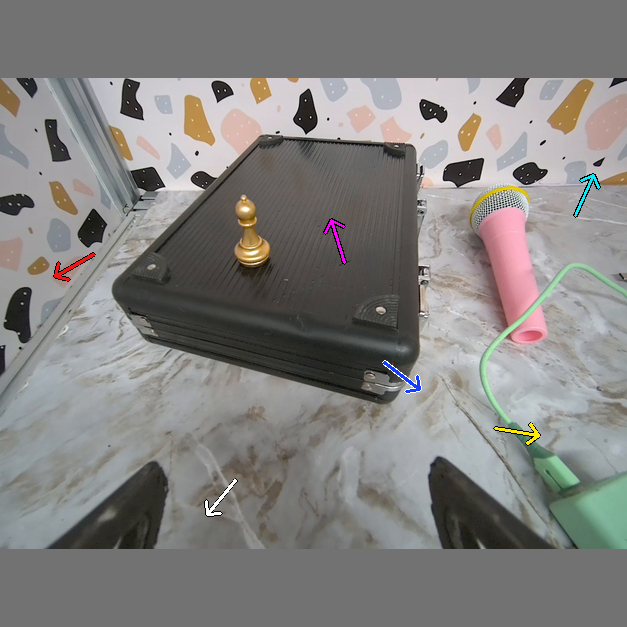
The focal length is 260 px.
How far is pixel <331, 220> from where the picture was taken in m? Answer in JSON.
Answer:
{"value_m": 0.226}
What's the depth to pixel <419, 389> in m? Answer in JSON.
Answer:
{"value_m": 0.196}
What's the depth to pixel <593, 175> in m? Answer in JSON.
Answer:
{"value_m": 0.433}
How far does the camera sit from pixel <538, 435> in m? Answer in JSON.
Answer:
{"value_m": 0.178}
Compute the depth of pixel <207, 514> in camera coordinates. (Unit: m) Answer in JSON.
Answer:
{"value_m": 0.144}
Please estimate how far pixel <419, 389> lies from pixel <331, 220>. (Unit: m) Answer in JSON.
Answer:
{"value_m": 0.143}
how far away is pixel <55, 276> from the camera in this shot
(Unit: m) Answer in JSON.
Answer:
{"value_m": 0.304}
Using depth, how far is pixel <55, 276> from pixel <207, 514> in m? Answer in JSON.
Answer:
{"value_m": 0.337}
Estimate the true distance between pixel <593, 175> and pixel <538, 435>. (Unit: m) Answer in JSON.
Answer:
{"value_m": 0.460}
